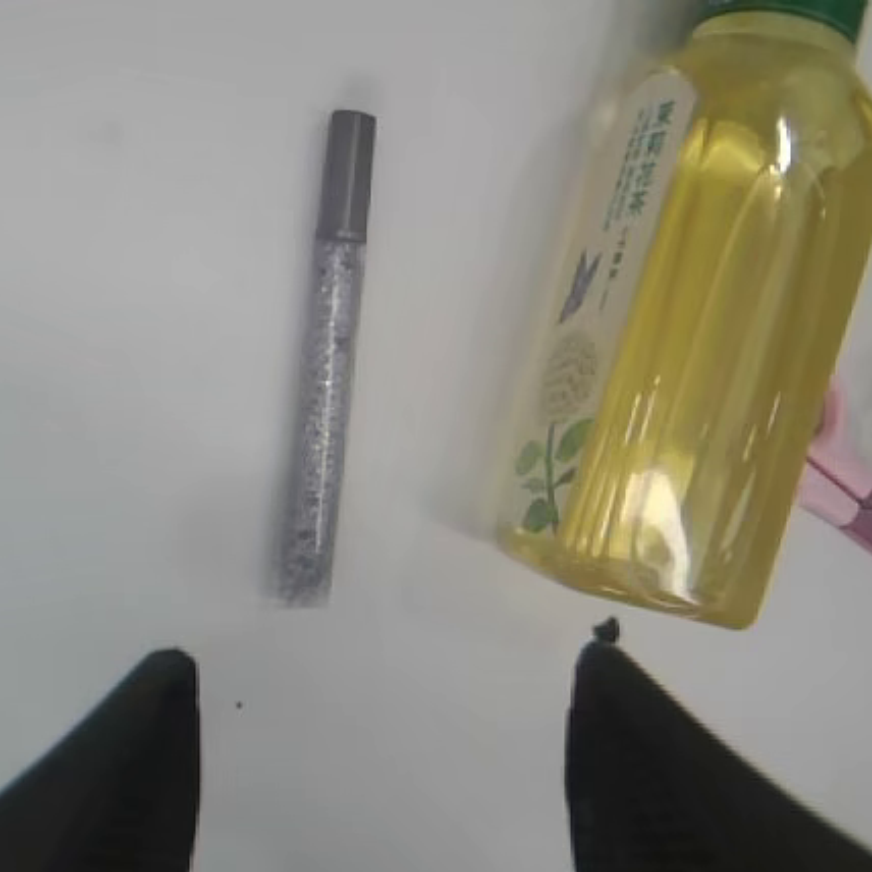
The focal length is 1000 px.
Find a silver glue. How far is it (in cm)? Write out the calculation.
Position in the image: (322, 386)
Edge pixels: (299, 605), (356, 111)
Size in pixels = √((356 - 299)² + (605 - 111)²) = 497 px
Physical size ≈ 12.7 cm
Depth = focal length × physical size / size in pixels = 1000 × 12.7 / 497 = 25.6 cm
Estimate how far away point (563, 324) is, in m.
0.257
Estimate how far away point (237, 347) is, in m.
0.261
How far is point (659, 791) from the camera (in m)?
0.089
